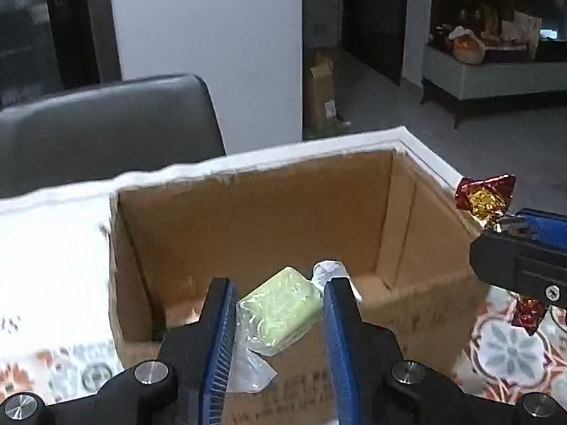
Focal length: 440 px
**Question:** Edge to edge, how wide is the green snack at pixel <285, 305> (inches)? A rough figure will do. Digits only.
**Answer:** 1

